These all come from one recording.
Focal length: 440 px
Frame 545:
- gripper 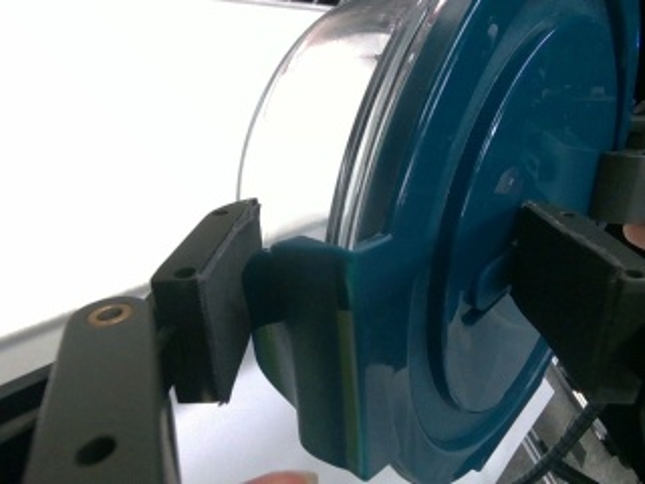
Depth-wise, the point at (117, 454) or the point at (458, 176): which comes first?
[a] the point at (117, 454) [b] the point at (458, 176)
[a] the point at (117, 454)
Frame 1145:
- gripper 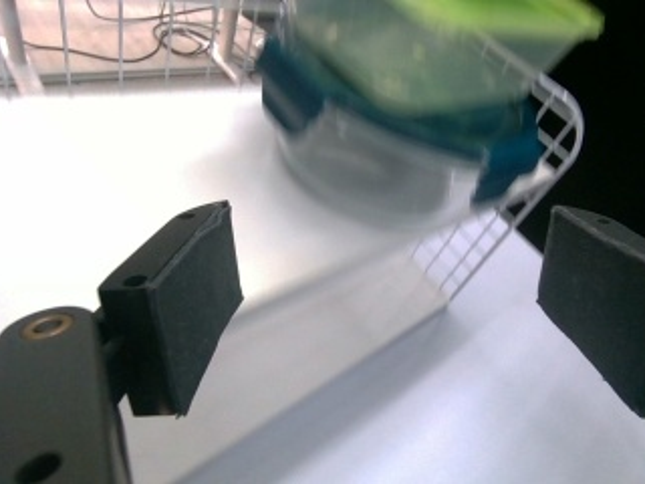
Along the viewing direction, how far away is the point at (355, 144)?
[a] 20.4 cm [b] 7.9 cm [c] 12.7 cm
[a] 20.4 cm
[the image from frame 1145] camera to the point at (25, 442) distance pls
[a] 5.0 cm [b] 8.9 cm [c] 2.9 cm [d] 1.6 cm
[a] 5.0 cm
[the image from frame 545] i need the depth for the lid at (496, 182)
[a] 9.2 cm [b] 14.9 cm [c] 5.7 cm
[a] 9.2 cm
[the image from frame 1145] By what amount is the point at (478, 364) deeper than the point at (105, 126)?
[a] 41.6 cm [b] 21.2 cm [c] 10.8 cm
[b] 21.2 cm
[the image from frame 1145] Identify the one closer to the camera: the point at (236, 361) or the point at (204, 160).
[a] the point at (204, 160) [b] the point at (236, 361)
[a] the point at (204, 160)
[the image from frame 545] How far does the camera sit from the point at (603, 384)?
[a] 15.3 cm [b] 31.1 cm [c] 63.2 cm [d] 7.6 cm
[d] 7.6 cm
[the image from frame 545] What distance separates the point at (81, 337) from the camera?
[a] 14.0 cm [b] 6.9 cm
[b] 6.9 cm
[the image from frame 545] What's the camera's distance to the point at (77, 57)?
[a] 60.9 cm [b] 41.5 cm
[b] 41.5 cm
